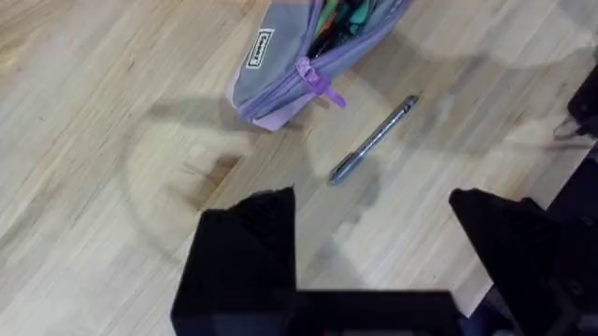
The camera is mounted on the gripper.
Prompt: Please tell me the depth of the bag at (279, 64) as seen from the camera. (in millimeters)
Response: 296 mm.

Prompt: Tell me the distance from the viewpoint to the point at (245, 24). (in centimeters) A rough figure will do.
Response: About 37 cm.

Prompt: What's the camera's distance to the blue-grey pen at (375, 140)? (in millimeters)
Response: Maybe 396 mm.

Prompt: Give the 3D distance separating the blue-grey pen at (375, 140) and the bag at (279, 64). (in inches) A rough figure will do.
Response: I get 6 in.

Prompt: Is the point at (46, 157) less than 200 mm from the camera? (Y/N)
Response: N.

